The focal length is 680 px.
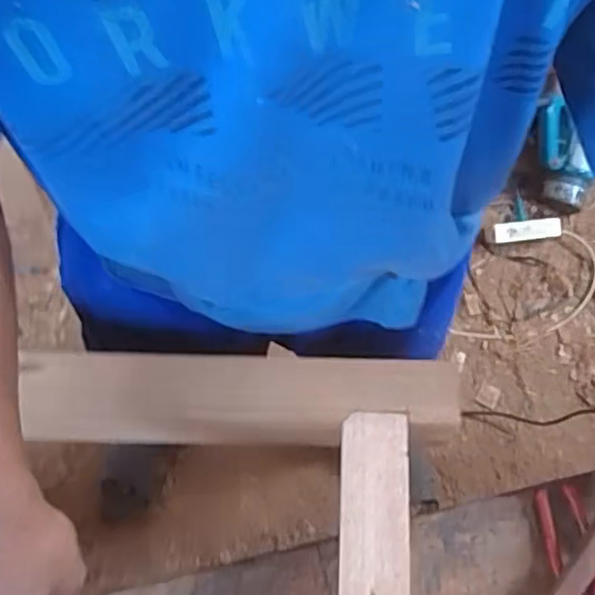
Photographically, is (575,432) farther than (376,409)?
Yes

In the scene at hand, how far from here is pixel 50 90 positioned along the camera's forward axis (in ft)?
0.934

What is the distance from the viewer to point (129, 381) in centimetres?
57.8

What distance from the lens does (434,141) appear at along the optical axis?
0.307 meters

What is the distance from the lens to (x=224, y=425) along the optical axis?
584 millimetres

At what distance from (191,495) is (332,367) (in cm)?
76.4

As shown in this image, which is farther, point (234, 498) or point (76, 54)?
point (234, 498)

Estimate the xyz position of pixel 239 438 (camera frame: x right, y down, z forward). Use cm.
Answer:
(-5.0, 12.1, 58.4)

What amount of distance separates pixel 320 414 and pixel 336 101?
1.125 feet

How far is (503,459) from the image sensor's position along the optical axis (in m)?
1.275

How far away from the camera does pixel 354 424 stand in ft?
1.851

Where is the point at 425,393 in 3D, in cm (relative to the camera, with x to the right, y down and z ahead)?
(11.0, 8.2, 56.8)

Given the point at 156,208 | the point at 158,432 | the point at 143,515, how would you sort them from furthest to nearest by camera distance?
1. the point at 143,515
2. the point at 158,432
3. the point at 156,208

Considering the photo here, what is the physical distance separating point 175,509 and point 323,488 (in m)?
0.276

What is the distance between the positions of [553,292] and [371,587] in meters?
1.054

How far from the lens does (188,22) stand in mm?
262

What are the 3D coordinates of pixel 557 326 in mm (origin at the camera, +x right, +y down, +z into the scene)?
(551, 62, 1394)

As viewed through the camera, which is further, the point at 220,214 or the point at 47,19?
the point at 220,214

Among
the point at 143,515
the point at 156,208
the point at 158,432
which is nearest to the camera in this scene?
the point at 156,208

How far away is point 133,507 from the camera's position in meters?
1.245

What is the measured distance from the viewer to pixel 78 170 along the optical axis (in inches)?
13.38

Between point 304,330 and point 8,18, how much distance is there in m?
0.426

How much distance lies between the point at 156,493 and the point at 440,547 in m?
0.764
